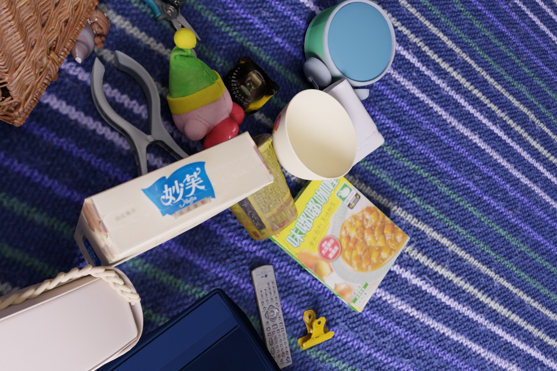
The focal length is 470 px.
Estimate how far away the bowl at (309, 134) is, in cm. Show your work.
Opposite edges: (314, 89), (314, 180)
Physical size ≈ 11.9 cm
Apparent size = 180 - 89 = 91 px
Distance from the camera = focal length * physical size / apparent size = 470 * 11.9 / 91 = 61.5 cm
